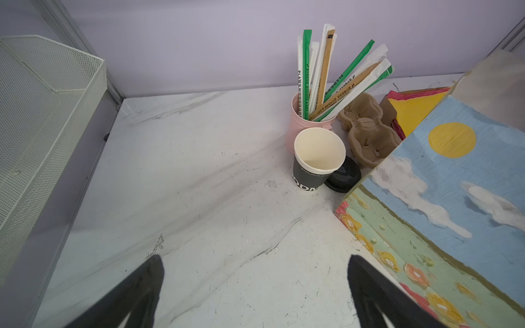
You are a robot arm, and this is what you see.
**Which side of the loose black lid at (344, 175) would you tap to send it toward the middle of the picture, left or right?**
right

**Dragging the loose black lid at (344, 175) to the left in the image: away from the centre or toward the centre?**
toward the centre

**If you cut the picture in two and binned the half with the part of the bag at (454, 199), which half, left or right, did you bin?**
right

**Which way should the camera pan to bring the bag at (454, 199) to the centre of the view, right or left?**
right

